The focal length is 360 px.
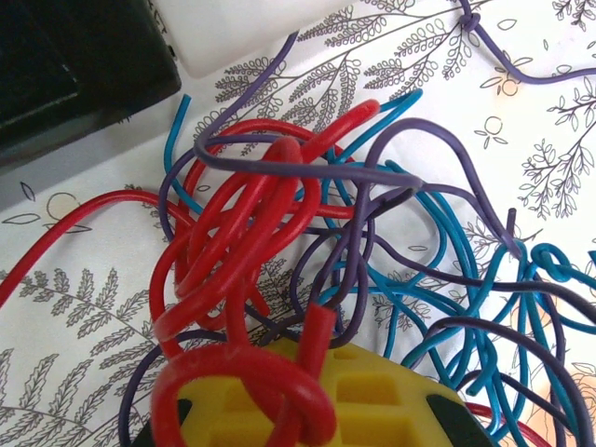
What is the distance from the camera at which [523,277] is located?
0.106 metres

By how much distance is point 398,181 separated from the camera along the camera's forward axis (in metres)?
0.062

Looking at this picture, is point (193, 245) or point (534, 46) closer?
point (193, 245)

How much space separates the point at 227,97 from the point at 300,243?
0.140ft

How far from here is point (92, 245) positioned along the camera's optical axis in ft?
0.291

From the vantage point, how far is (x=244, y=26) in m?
0.060

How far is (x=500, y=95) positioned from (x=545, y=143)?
0.070ft

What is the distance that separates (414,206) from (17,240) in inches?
4.03

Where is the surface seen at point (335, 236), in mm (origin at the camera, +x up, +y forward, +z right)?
(-3, 96, 9)

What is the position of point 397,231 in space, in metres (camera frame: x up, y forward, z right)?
(-0.002, 0.103, 0.027)

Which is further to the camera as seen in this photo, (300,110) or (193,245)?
(300,110)

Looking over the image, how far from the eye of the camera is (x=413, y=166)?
4.08 inches

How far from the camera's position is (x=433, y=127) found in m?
0.095

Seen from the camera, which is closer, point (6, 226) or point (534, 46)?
point (6, 226)

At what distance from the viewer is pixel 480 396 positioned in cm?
11.0

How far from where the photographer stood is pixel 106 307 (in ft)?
0.295

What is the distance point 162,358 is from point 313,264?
46mm

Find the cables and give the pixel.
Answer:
(372,242)
